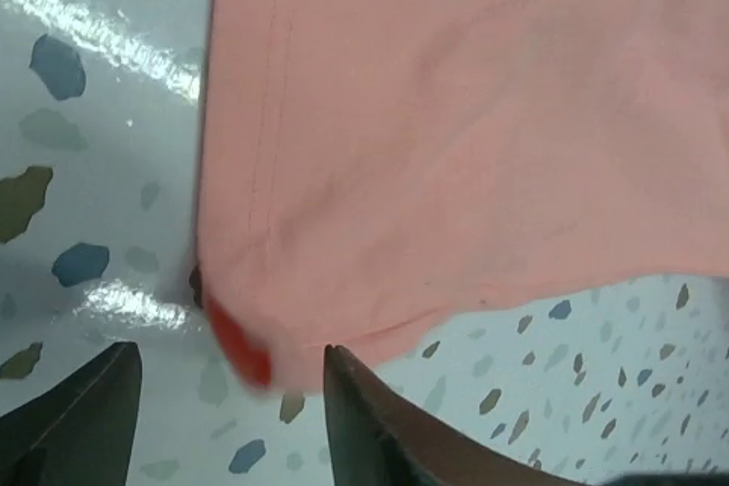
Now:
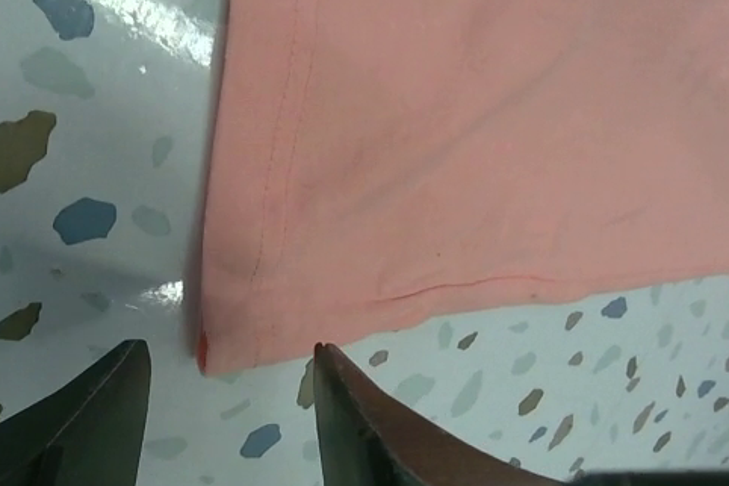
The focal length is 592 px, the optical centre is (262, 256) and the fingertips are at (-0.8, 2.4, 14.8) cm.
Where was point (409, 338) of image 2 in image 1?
[380, 350]
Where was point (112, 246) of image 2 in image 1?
[106, 285]
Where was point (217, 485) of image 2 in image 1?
out of view
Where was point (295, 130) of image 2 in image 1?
[272, 171]
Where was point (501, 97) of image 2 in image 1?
[452, 129]
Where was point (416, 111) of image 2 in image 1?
[379, 146]
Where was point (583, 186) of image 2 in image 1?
[526, 203]
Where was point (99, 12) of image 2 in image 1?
[89, 74]
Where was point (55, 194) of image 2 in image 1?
[53, 241]
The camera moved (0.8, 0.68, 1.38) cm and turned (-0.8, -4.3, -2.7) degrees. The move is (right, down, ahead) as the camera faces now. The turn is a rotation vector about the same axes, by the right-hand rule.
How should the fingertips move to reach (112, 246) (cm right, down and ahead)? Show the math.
Same point in image 1: (106, 285)
Lens distortion: small
With the camera's turn undone = (106, 285) rotated by (0.8, 4.3, 2.7) degrees = (152, 270)
Parallax in x = 152 − 112 = 40 px
Pixels from centre = 152 − 262 = -110 px
Depth = (focal length × move right − pixels from centre × move ahead) ÷ parallax = (592 × 0.8 − (-110) × 1.38) ÷ 40 = (473.6 − (-151.8)) ÷ 40 = 625.4 ÷ 40 = 15.6 cm
Right of the camera = (x − centre x) × depth ÷ focal length = (112 − 262) × 15.6 ÷ 592 = -4.0 cm
Down from the camera = (y − centre y) × depth ÷ focal length = (246 − 256) × 15.6 ÷ 592 = -0.3 cm
Offset = (right, down, depth) − fingertips = (-4.0, -0.3, 15.6) − (-0.8, 2.4, 14.8) = (-3.2, -2.7, 0.8) cm
Between the fingers? no
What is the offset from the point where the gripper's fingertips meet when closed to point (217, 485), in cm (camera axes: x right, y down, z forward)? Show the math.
Same point in image 1: out of view, so can't triangulate
Depth by eye ≈ 19.9 cm
Right of the camera = (x − centre x) × depth ÷ focal length = (217 − 262) × 19.9 ÷ 592 = -1.5 cm
Down from the camera = (y − centre y) × depth ÷ focal length = (485 − 256) × 19.9 ÷ 592 = 7.7 cm
Offset = (right, down, depth) − fingertips = (-1.5, 7.7, 19.9) − (-0.8, 2.4, 14.8) = (-0.7, 5.3, 5.1) cm
Between the fingers? no
